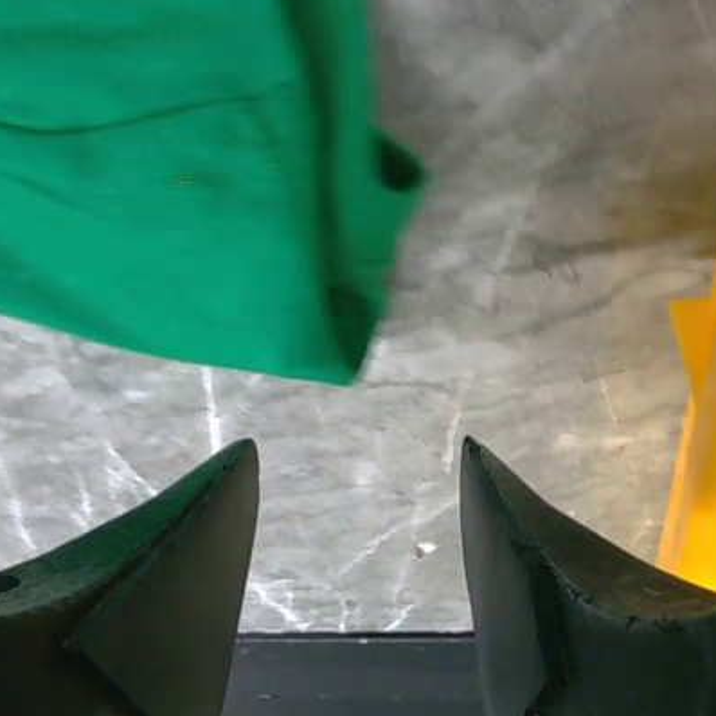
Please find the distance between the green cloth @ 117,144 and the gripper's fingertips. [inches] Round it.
3
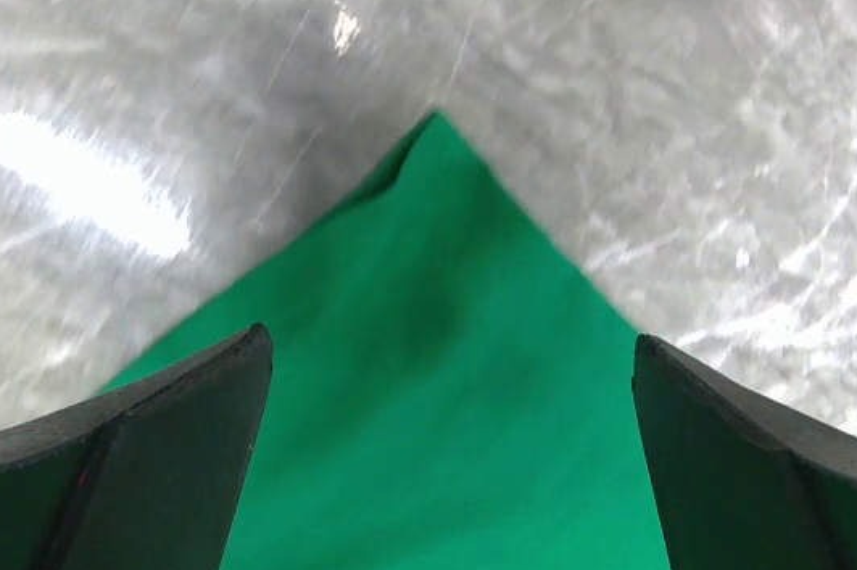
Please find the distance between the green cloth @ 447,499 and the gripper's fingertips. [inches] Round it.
5
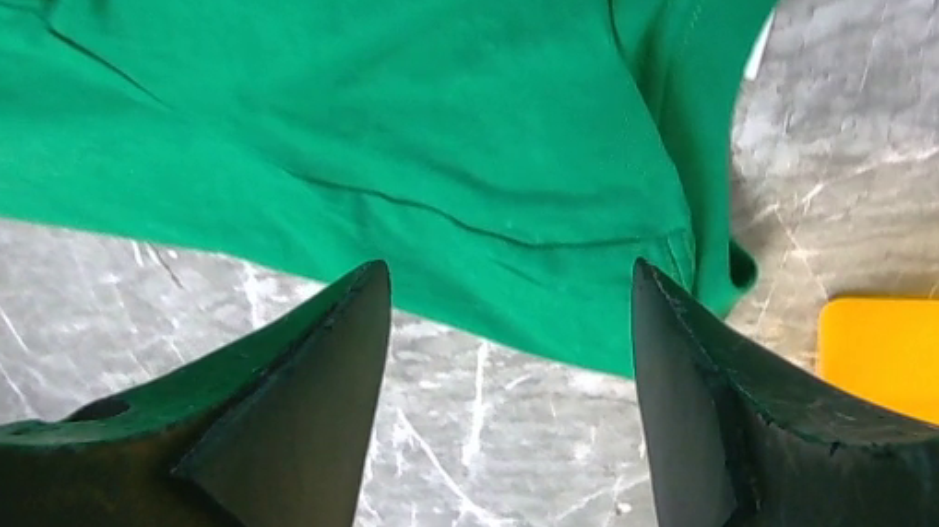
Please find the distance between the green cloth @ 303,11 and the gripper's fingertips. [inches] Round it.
4
